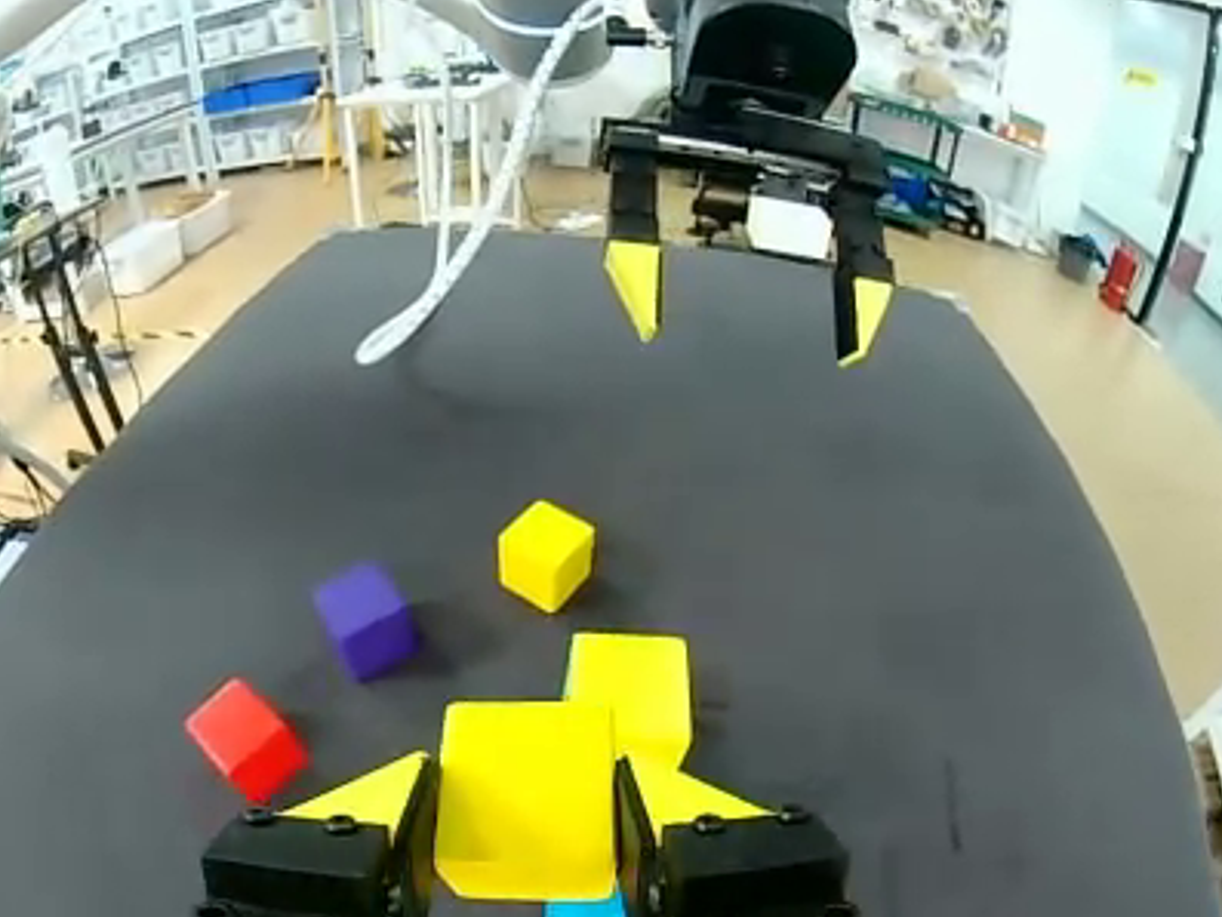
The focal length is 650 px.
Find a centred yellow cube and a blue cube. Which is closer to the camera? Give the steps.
Centred yellow cube: at (546, 546), depth ≈ 27.2 cm
Blue cube: at (361, 607), depth ≈ 24.6 cm
Depths: 24.6 < 27.2
Answer: blue cube
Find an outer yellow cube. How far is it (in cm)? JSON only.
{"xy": [629, 672], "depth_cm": 16.0}
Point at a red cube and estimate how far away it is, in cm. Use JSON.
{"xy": [238, 730], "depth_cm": 20.4}
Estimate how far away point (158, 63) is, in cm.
319.1
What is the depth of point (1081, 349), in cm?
227.1
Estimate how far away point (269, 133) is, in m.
3.640
